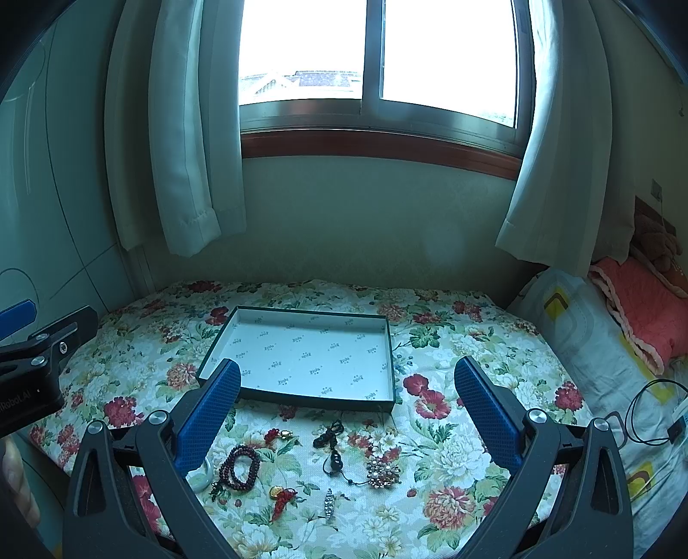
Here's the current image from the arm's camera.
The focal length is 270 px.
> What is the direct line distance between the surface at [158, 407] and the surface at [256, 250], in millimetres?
The distance is about 509 mm.
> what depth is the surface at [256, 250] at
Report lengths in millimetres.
The depth is 728 mm.
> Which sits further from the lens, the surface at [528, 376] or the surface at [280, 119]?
My answer is the surface at [280, 119].
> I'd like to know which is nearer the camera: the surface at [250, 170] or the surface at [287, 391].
Going with the surface at [287, 391].
